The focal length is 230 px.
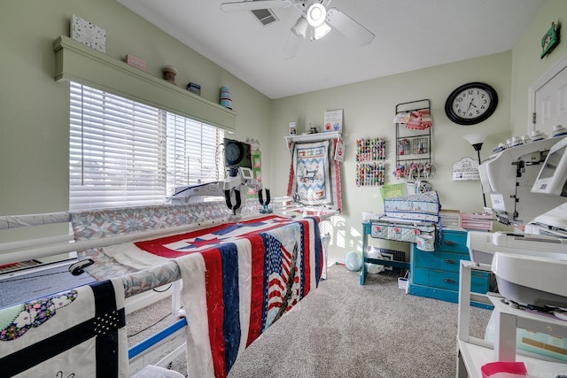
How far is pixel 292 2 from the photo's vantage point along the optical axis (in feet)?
4.64

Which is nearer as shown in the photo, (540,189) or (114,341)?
(114,341)

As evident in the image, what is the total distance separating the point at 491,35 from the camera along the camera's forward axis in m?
2.13

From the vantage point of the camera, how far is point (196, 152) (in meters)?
2.49

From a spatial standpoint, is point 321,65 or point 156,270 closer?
point 156,270

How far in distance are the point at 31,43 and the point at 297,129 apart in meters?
2.80

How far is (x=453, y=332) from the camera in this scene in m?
1.73

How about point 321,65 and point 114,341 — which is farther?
point 321,65

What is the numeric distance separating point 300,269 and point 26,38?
214cm

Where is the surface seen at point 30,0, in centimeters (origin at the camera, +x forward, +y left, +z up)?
(138, 154, 115)

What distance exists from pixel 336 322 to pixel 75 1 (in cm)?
304

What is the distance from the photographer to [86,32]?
1.57m

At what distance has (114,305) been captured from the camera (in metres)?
0.51

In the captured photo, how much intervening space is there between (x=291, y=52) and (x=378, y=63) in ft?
4.28

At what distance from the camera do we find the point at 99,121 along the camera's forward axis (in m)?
1.73

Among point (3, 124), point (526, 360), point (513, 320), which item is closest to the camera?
point (513, 320)

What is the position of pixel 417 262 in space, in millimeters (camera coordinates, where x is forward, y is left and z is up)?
(2365, -1403, -768)

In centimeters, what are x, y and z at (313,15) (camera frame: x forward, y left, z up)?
(145, -19, 111)

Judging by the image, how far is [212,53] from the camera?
8.07 feet

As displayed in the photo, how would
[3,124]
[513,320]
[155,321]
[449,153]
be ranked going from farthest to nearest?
[449,153], [155,321], [3,124], [513,320]

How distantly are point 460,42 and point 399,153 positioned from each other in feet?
3.95

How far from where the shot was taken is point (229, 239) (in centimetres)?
112

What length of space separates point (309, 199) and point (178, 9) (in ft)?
8.45
